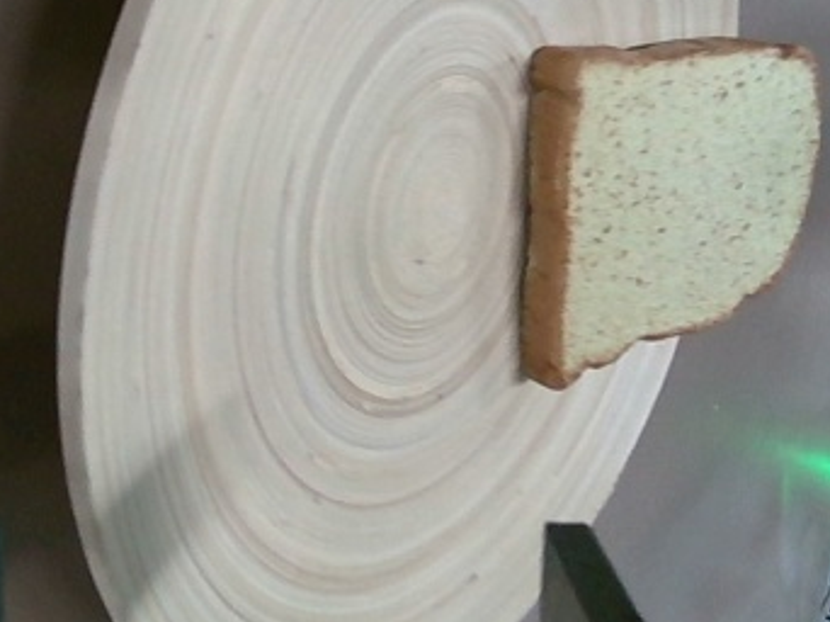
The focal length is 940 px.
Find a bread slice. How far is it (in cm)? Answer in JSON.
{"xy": [673, 151], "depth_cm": 32.4}
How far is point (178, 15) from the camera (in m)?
0.164
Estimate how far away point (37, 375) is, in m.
0.197
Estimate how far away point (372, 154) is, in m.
0.253
